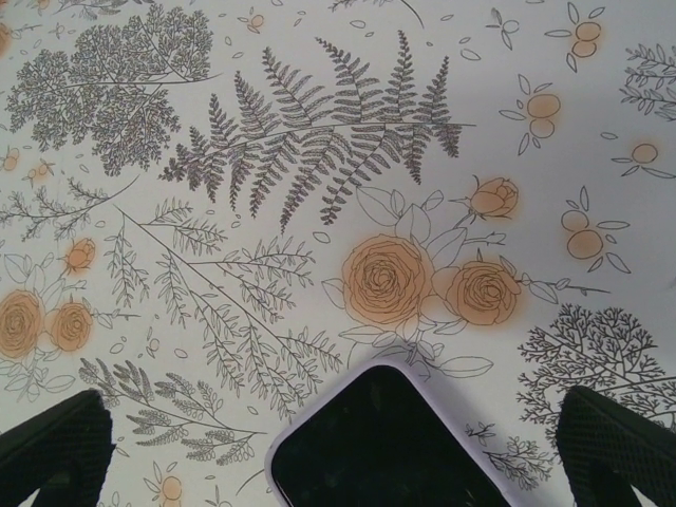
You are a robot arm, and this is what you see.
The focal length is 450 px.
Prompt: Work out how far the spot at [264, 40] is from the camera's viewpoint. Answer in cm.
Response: 24.2 cm

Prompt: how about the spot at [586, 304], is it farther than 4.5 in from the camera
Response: yes

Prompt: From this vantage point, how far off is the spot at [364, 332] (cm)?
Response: 19.6 cm

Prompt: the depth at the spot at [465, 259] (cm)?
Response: 18.9 cm

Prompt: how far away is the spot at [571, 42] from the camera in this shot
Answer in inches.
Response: 7.6 in

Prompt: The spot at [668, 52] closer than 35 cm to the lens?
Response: yes

